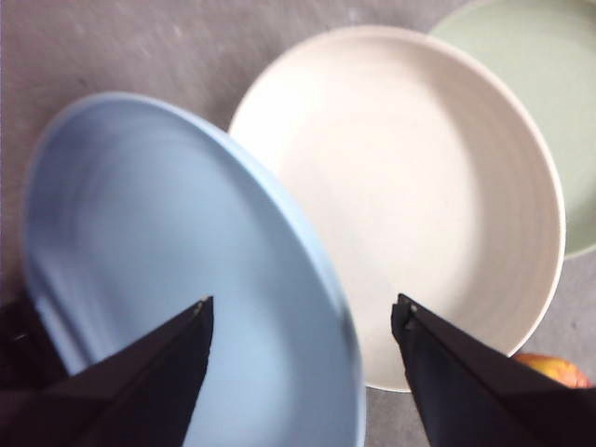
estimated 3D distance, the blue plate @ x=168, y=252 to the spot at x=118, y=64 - 8.3in
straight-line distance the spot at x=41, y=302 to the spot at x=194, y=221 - 4.5in
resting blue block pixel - resting blue block not visible
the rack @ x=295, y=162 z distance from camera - no rack in this image
